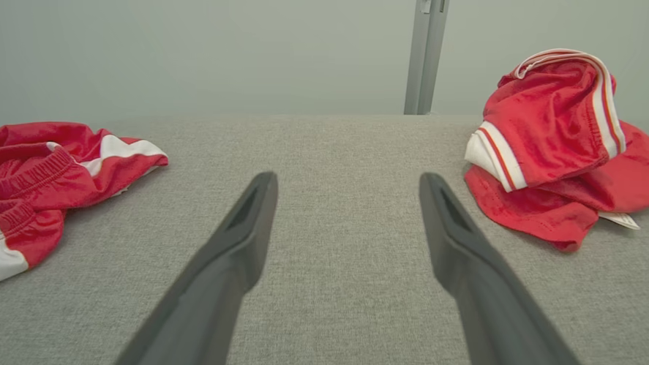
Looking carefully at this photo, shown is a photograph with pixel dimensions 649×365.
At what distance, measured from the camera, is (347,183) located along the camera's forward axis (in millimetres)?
342

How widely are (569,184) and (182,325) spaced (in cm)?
31.6

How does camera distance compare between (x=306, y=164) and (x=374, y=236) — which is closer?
(x=374, y=236)

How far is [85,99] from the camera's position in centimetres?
80.1

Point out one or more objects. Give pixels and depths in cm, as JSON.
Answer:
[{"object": "garment", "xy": [564, 148], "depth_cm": 28.5}]

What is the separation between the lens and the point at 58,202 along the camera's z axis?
286mm

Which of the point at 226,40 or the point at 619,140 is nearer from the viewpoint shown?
the point at 619,140

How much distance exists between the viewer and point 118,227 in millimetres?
295

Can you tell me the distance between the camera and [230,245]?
0.08 meters

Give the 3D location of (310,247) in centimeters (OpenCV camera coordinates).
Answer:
(-1.0, 4.9, 27.4)

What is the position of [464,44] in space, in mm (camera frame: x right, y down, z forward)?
(306, -300, 751)

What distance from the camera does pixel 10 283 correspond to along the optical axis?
252 millimetres

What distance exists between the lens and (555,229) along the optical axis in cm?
27.1

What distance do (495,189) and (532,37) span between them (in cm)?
61.9

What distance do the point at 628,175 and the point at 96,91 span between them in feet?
3.08

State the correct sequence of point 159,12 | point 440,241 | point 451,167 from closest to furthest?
point 440,241 → point 451,167 → point 159,12

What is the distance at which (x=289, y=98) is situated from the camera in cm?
80.4

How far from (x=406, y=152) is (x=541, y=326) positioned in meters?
0.34
